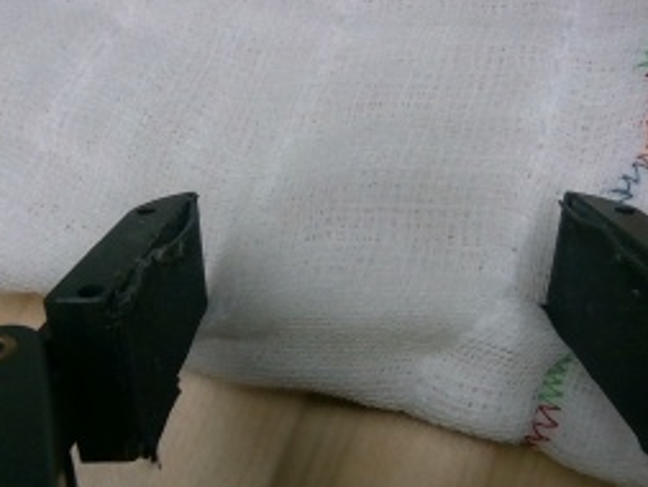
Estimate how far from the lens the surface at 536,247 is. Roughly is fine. Its depth is about 10 cm.
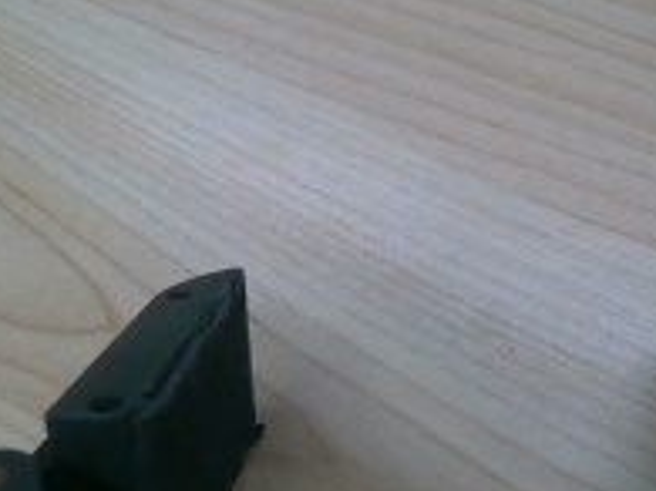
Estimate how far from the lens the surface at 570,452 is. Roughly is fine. Its depth is about 10 cm.
